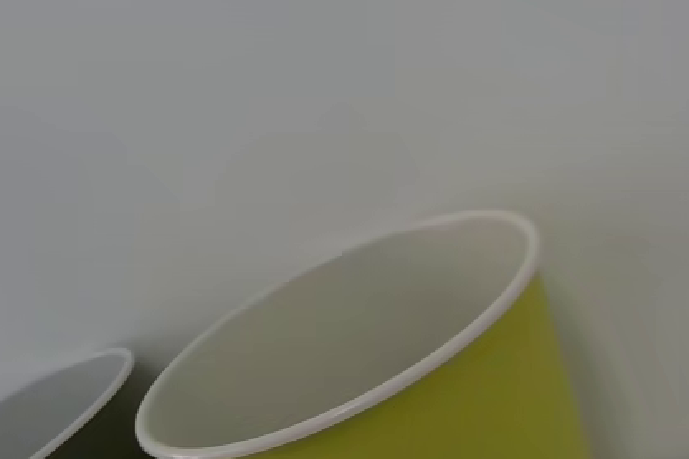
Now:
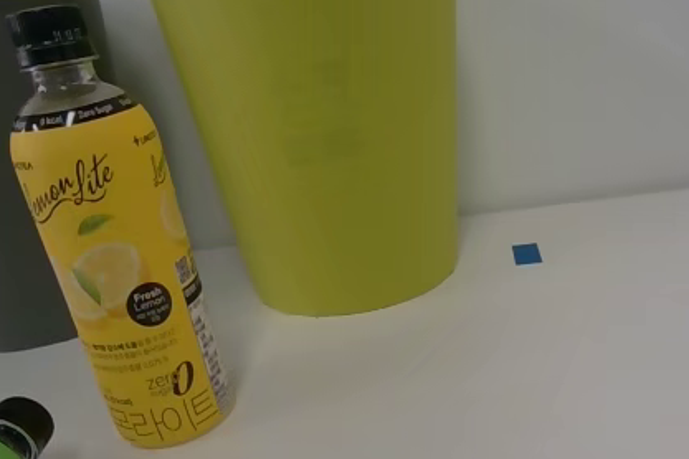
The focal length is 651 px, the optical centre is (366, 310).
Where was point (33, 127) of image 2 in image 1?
out of view
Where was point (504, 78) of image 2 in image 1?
[643, 336]
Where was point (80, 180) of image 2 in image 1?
out of view
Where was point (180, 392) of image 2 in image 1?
out of view
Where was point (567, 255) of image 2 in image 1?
out of view
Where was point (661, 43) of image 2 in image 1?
out of view
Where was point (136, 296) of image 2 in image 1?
out of view
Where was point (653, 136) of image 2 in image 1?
out of view
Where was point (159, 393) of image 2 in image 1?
out of view
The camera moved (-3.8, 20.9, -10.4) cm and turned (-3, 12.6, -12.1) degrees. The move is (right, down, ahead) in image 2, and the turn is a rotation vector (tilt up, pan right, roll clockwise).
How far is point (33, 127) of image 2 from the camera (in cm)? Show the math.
Same point in image 1: out of view, so can't triangulate
Estimated depth ≈ 26.4 cm
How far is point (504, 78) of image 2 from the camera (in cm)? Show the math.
Same point in image 1: (643, 336)
Lens distortion: small
Without the rotation = (643, 336) rotated by (3, -12.6, 12.1) degrees = (479, 341)
Shift in y = 341 − 78 = 263 px
Pixels from centre = 341 − 310 = 31 px
Depth = (focal length × move down − pixels from centre × move ahead) ÷ shift = (651 × 20.9 − 31 × (-10.4)) ÷ 263 = (13605.9 − (-322.4)) ÷ 263 = 13928.3 ÷ 263 = 53.0 cm
